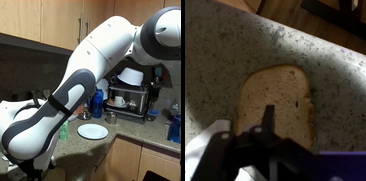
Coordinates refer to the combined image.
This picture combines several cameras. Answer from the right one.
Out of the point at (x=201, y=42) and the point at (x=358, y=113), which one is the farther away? The point at (x=201, y=42), by depth.
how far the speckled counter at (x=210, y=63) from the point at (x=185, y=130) Looks like 10.3 centimeters.
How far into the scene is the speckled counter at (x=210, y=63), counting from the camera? It's about 26.3 centimeters away.
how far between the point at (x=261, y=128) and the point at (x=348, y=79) Best guess: 12.0 centimeters.
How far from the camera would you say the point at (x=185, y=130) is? I'd say 27.3 centimeters.
